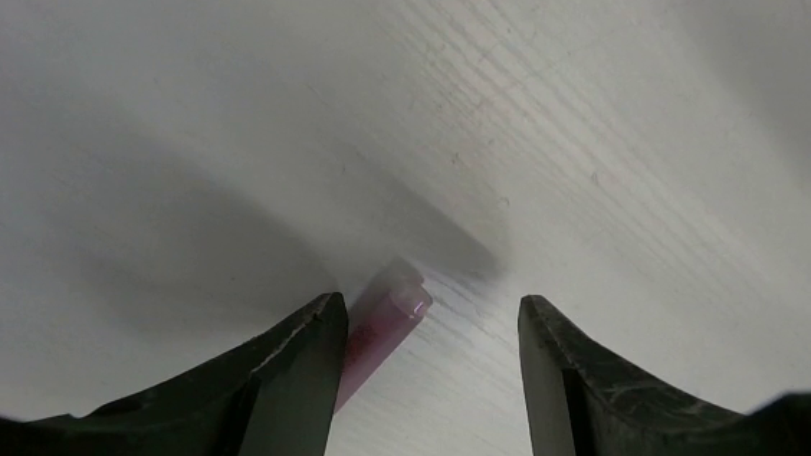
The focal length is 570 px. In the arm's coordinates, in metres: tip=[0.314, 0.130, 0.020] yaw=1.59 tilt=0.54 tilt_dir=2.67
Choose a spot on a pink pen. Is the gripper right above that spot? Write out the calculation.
Pink pen: at (383, 321)
Where the gripper would land: (427, 302)
Gap right in the image ≈ -0.012 m
Gap up in the image ≈ -0.004 m
Image right, in the arm's axes = (cos(yaw), sin(yaw)) = (cos(1.59), sin(1.59)) = (-0.019, 1.000)
Image up, in the arm's axes = (-sin(yaw), cos(yaw)) = (-1.000, -0.019)
Move = gap right × image right + gap up × image up = -0.012 × (-0.019, 1.000) + (-0.004) × (-1.000, -0.019) = (0.004, -0.012) m
New position = tip + move = (0.314, 0.130) + (0.004, -0.012) = (0.318, 0.118) m
Length of the move = √(0.004² + (-0.012)²) = 0.013 m
Lined up (within 0.02 m)? 0.013 < 0.02, so yes
